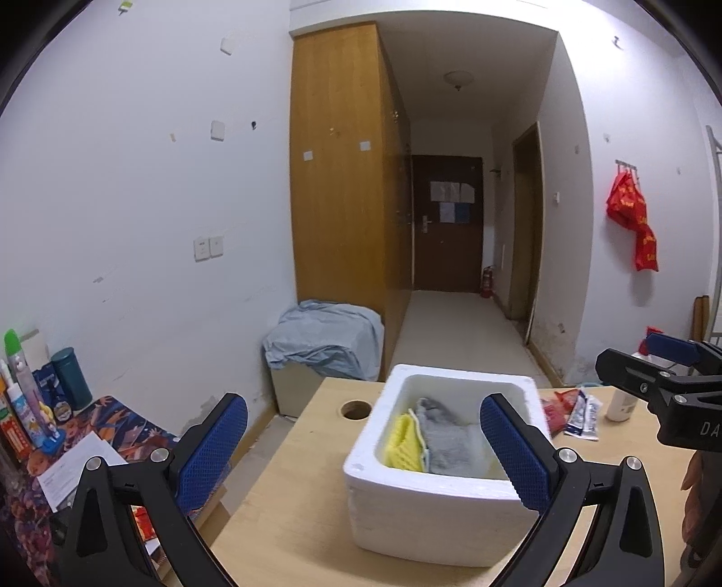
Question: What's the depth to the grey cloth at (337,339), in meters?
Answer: ~1.365 m

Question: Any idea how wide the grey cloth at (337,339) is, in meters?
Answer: ~0.652 m

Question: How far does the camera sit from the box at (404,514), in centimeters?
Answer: ~18.2 cm

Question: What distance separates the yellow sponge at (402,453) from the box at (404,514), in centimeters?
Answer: ~7.9 cm

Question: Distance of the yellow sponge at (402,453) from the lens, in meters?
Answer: ~0.258 m

